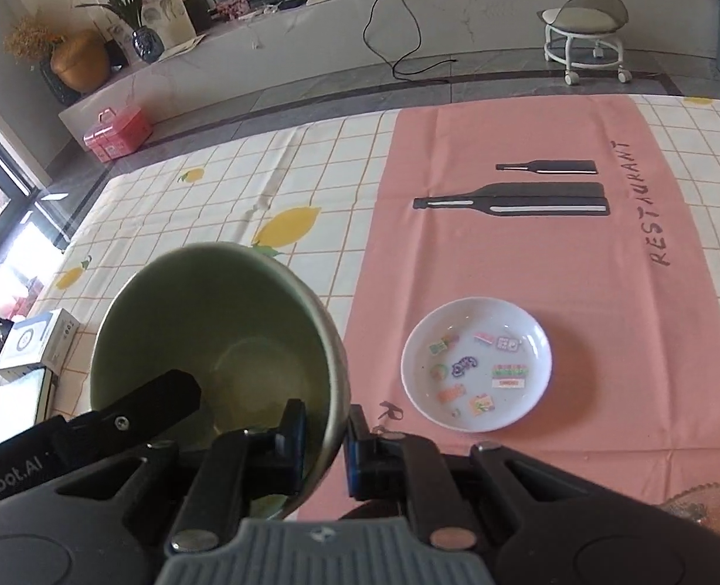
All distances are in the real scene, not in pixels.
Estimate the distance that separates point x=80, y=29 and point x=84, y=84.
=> I'd say 0.34 m.
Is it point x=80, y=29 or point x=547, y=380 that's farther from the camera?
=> Point x=80, y=29 is the farther one.
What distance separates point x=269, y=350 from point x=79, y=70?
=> About 2.38 m, straight-line.
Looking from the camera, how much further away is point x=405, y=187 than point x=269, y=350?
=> Around 0.26 m, I think.
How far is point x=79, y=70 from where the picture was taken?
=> Close to 1.69 m.
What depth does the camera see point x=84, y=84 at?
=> Somewhere near 1.77 m.
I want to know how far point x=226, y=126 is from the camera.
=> Maybe 1.59 m.
